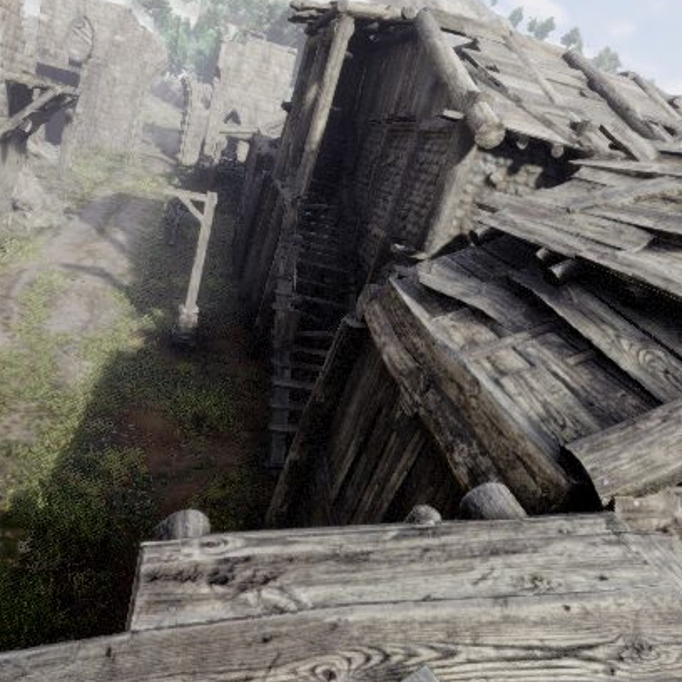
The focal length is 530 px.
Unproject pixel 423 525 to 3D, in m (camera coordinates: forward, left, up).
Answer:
(3.16, -0.45, -0.99)

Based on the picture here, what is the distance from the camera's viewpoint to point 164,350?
15938mm

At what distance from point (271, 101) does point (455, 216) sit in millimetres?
36146

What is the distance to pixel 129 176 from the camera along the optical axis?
1345 inches

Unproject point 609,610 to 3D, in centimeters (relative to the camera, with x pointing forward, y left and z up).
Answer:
(275, -123, -122)

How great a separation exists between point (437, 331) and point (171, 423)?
28.6 feet

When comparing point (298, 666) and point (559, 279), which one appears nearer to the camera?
point (298, 666)

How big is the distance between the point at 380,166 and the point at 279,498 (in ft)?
32.2

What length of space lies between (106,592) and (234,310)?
41.4 ft

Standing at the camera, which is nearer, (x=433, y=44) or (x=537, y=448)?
(x=537, y=448)

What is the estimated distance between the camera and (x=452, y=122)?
11057mm

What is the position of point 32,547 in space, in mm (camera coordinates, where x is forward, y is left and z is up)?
(8712, 4899, -3201)

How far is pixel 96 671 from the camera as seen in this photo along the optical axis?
7.39ft

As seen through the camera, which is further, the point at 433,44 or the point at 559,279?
the point at 433,44

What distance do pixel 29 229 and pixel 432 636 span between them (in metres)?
24.3

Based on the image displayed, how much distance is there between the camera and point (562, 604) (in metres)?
2.76

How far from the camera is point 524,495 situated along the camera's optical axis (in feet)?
13.0

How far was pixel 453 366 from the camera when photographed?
209 inches

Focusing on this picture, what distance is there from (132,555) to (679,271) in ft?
28.7

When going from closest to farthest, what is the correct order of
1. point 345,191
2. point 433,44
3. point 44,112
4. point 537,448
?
point 537,448
point 433,44
point 345,191
point 44,112

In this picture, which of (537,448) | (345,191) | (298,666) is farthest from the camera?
(345,191)

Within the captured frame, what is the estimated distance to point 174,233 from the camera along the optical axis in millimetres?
25285

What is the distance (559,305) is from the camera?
5.44 meters
